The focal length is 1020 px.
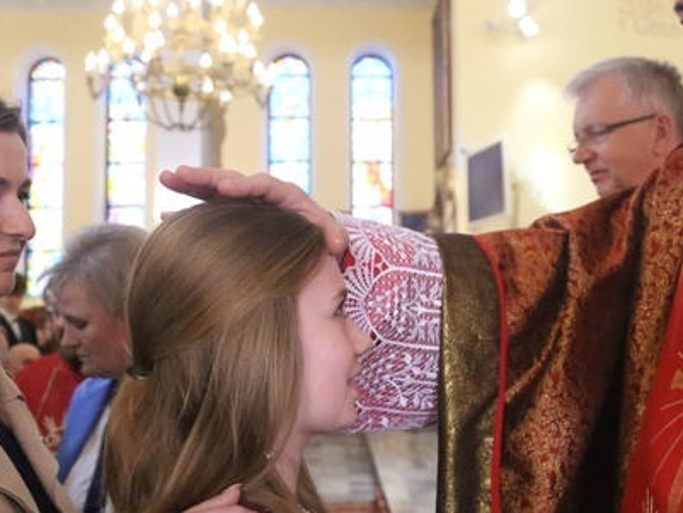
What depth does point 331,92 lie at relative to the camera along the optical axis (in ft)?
53.6

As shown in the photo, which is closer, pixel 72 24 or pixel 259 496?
pixel 259 496

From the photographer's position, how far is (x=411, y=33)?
1622 centimetres

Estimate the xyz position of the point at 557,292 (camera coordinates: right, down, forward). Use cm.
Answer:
(32, 5, 152)

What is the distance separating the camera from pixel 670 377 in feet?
4.72

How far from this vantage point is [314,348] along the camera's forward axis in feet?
4.19

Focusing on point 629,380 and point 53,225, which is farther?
point 53,225

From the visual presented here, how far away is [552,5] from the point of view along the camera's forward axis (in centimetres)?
1198

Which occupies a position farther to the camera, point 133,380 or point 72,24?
point 72,24

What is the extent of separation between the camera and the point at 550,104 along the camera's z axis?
471 inches

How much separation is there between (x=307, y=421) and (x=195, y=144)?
516 inches

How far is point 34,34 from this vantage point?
16611 mm

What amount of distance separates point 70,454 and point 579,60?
9.90 metres

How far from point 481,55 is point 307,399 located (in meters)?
11.3

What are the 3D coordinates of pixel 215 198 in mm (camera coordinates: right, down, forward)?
(-172, -79, 1395)

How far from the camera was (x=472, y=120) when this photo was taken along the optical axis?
12.0 m

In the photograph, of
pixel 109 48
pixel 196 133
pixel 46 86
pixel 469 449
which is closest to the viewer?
pixel 469 449

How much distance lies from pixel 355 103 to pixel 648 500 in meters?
15.3

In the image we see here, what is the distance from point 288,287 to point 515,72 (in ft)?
36.7

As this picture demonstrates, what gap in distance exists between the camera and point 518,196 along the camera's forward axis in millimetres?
11644

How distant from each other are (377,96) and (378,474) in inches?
384

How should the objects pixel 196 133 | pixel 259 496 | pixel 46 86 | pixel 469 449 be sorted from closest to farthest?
pixel 259 496 < pixel 469 449 < pixel 196 133 < pixel 46 86

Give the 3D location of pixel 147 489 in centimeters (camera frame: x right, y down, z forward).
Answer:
(-24, 29, 127)
